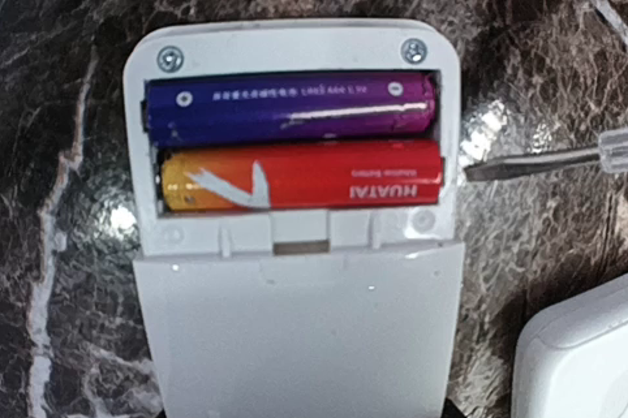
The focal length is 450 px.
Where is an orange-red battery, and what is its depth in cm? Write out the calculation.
Location: (326, 173)
Endpoints: (161, 179), (441, 171)
Size in the image = √((441 − 161)² + (179 − 171)²) = 280 px
Physical size ≈ 4.2 cm
Distance from the camera = focal length × physical size / size in the image = 450 × 4.2 / 280 = 6.8 cm
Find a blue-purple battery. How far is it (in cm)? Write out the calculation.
Location: (293, 106)
Endpoints: (145, 114), (435, 100)
Size in the image = √((435 − 145)² + (114 − 100)²) = 290 px
Physical size ≈ 4.3 cm
Distance from the camera = focal length × physical size / size in the image = 450 × 4.3 / 290 = 6.7 cm
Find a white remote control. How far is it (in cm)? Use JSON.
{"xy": [613, 360], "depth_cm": 7.8}
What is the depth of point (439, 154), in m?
0.066
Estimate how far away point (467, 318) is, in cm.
9.2
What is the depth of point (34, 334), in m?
0.087
